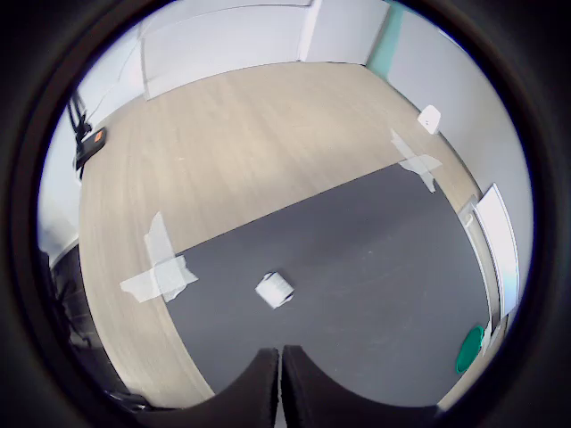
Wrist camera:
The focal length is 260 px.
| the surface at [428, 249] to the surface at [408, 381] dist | 0.174 m |
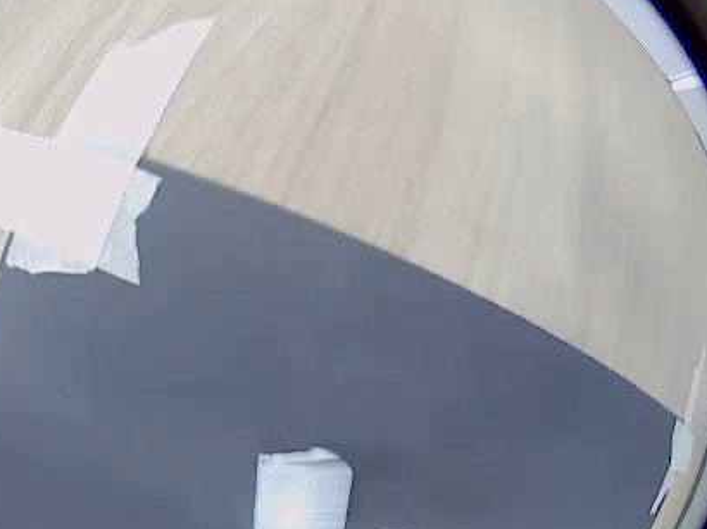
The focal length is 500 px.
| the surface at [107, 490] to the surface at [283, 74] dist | 0.135 m |
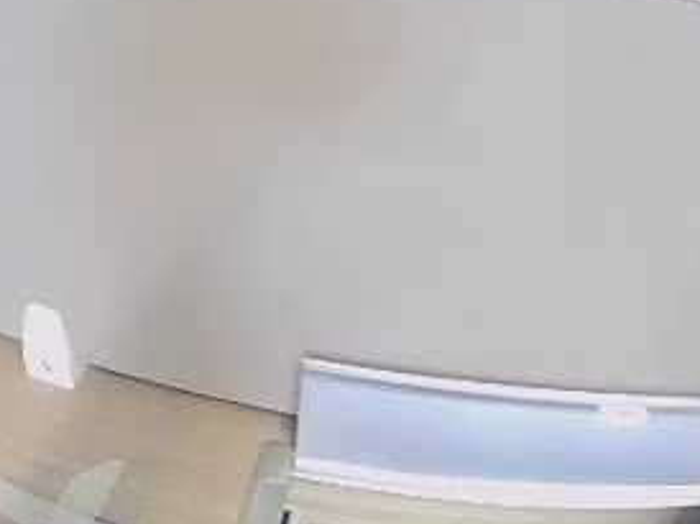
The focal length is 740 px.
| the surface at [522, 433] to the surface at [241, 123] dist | 0.243 m |
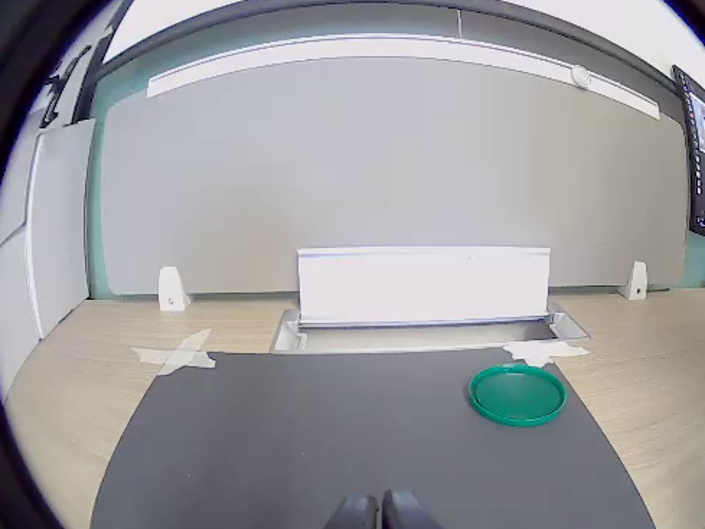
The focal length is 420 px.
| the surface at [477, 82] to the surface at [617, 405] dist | 0.388 m |
